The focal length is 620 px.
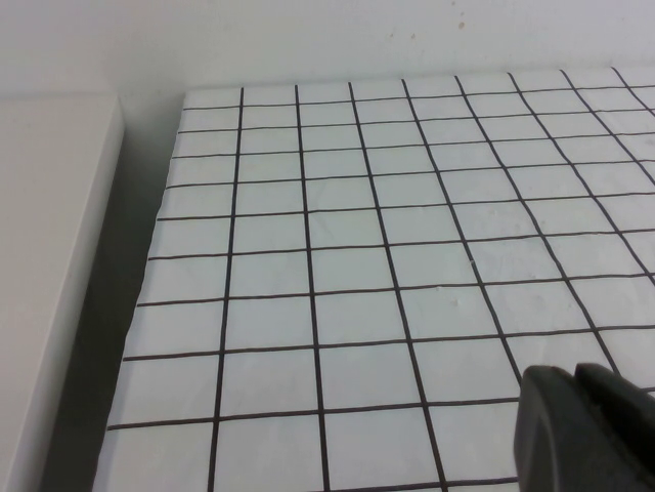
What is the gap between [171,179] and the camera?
47.8cm

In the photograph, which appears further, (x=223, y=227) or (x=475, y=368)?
(x=223, y=227)

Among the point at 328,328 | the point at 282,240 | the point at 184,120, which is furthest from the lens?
the point at 184,120

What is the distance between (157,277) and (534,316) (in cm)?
22.8

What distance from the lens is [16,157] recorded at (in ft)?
1.659

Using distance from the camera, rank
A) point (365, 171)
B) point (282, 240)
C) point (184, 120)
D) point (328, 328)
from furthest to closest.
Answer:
point (184, 120)
point (365, 171)
point (282, 240)
point (328, 328)

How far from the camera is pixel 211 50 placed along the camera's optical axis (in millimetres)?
578

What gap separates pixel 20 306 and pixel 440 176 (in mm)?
302

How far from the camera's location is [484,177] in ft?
1.540

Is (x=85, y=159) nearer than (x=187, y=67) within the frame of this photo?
Yes

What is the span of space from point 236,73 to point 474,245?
0.311m

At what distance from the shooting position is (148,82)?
1.943 ft

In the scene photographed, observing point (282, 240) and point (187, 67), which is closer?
point (282, 240)

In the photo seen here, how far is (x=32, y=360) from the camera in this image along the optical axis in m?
0.338

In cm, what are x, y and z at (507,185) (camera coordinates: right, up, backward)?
(13.6, 5.1, -46.0)

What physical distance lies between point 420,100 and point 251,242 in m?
0.249

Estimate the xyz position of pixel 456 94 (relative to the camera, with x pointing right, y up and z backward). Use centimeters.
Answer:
(12.5, 14.9, -58.1)

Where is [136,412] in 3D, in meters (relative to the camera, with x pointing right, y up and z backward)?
(-0.093, -0.079, -0.309)

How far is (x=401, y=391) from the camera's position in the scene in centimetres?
31.5

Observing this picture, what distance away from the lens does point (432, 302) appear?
14.37 inches

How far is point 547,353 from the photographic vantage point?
0.333 metres

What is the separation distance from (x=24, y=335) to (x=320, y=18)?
37.9cm

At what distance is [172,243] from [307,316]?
0.116 metres
